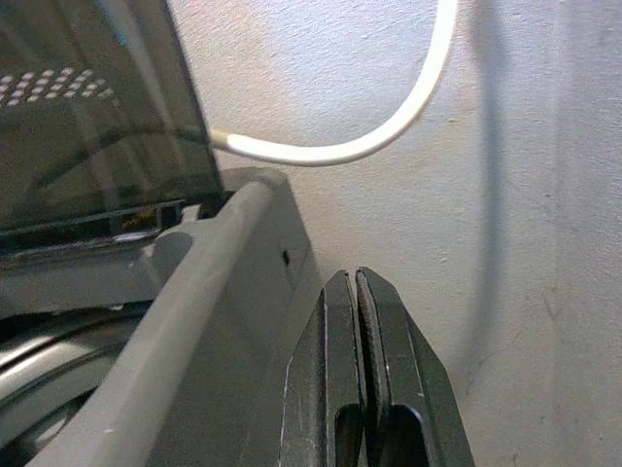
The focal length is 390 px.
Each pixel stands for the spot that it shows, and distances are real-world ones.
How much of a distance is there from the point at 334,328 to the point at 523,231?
0.478 m

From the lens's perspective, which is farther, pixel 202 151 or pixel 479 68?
pixel 479 68

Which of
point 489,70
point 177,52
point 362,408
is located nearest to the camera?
point 362,408

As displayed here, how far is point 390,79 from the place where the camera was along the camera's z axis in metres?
0.449

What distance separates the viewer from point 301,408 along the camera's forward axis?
6.8cm

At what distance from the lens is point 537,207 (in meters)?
0.467

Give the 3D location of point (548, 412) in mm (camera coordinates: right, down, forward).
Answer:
(339, 261, 561)

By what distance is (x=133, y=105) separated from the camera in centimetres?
31.8

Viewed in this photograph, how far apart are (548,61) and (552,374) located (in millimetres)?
394

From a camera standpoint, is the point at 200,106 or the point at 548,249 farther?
the point at 548,249

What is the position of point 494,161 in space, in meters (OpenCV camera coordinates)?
(0.215, -0.079, 0.462)

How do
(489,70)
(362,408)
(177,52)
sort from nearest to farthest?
(362,408), (177,52), (489,70)

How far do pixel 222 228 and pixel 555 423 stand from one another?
1.821 ft

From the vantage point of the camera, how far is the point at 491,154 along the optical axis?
0.460 m

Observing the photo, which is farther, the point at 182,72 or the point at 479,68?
the point at 479,68

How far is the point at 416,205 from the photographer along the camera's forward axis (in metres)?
0.499

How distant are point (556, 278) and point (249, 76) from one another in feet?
1.433

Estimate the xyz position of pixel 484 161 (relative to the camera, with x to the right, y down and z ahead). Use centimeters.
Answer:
(20.5, -7.9, 46.5)

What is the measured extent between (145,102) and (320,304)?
11.37 inches

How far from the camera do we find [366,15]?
16.82 inches

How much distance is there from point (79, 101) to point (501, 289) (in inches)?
20.45

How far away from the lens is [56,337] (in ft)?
1.427

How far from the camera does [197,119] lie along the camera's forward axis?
0.317m
